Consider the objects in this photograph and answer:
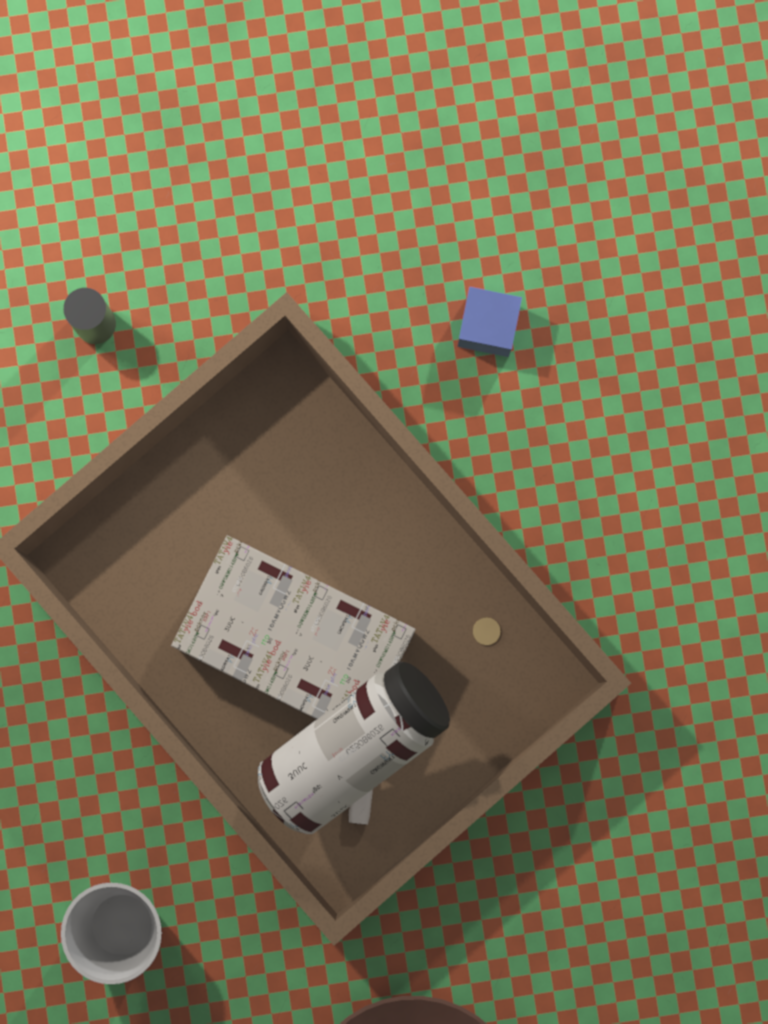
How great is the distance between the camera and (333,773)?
1.822m

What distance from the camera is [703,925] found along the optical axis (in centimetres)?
193.7

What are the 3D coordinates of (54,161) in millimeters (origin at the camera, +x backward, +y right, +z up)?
(-1989, -265, 282)

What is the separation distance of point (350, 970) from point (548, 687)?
27.1 centimetres

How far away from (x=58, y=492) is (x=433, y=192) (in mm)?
389

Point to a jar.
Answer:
[352, 748]

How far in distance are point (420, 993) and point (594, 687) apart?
0.276 metres

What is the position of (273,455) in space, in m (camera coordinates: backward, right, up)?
(-1.965, -0.088, 0.045)

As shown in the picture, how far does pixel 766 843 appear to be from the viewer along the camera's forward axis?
1.943 metres

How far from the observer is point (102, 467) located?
189.2cm

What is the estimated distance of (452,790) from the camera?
194.3 centimetres

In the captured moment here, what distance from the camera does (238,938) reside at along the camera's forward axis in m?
1.935

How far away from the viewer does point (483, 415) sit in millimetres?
1972

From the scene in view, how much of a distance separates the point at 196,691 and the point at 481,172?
47.5cm

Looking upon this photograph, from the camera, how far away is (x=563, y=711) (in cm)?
194.8

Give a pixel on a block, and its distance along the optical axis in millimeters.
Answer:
(489, 322), 1936 millimeters
